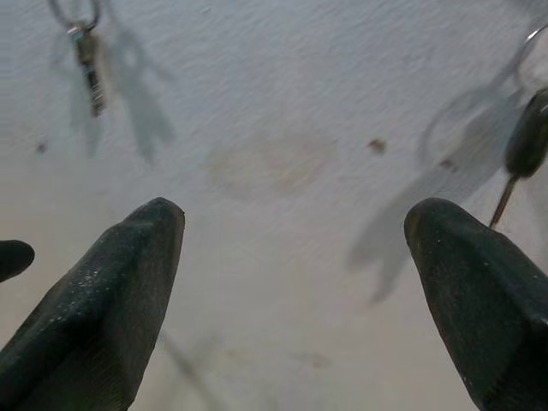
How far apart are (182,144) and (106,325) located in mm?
177

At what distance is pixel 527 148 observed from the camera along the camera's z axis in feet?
0.472

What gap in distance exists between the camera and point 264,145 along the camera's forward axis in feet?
0.666

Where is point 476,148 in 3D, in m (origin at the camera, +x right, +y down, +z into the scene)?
(0.095, -0.025, 0.161)

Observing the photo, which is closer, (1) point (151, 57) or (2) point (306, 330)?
(1) point (151, 57)

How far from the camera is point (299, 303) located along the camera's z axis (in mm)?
255

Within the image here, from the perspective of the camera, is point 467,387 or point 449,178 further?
point 449,178

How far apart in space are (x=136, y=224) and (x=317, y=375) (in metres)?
0.261

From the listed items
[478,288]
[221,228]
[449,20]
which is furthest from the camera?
[221,228]

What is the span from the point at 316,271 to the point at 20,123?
0.252m

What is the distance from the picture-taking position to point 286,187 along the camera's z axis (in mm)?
212

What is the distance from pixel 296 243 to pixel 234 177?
5.9cm

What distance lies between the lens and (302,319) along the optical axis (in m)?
0.263

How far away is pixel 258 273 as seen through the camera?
256mm

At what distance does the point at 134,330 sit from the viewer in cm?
6.8

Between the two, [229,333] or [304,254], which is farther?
[229,333]

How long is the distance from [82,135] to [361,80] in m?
0.198

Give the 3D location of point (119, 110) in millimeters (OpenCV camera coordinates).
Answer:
(-100, -59, 226)

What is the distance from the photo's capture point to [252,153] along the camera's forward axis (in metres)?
0.209

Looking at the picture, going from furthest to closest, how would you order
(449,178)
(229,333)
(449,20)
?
(229,333), (449,178), (449,20)

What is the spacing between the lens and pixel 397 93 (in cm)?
16.3

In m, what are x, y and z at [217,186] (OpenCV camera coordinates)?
(-0.037, -0.010, 0.230)

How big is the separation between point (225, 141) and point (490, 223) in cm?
15.1
